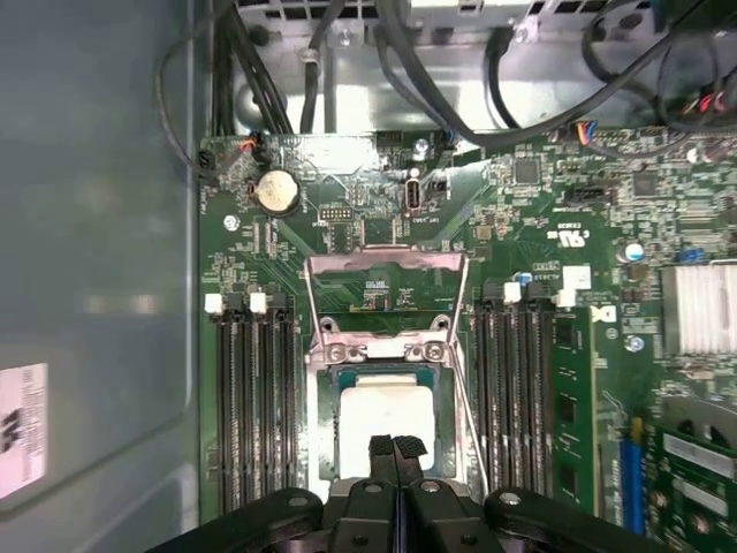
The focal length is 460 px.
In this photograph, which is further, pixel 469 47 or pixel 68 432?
pixel 469 47

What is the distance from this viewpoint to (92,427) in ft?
0.466

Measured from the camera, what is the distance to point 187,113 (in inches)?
8.62

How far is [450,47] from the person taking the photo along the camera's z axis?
0.797 feet

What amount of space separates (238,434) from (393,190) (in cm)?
14.0

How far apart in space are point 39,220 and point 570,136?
0.732 feet

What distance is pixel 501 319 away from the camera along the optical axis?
218 mm

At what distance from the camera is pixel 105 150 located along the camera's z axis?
149mm

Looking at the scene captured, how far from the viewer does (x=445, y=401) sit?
0.216 metres

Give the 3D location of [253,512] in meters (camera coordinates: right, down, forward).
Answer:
(-0.025, 0.051, 0.100)

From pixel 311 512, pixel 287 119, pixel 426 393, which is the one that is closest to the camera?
pixel 311 512

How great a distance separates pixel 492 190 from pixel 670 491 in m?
0.151

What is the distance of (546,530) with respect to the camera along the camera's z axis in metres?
0.096

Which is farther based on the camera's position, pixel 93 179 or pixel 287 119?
pixel 287 119

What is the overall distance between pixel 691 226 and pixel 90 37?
0.264 meters

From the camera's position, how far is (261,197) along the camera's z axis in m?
0.221

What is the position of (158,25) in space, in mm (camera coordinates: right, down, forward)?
(-87, -108, 190)

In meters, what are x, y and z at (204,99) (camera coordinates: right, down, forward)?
(-0.084, -0.095, 0.238)

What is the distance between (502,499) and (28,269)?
0.132 m

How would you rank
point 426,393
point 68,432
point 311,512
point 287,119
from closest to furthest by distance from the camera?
point 311,512 < point 68,432 < point 426,393 < point 287,119

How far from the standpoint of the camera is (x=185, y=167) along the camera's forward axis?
0.715 feet

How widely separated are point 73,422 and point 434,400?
0.145 meters

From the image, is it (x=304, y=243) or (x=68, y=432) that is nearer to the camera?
(x=68, y=432)
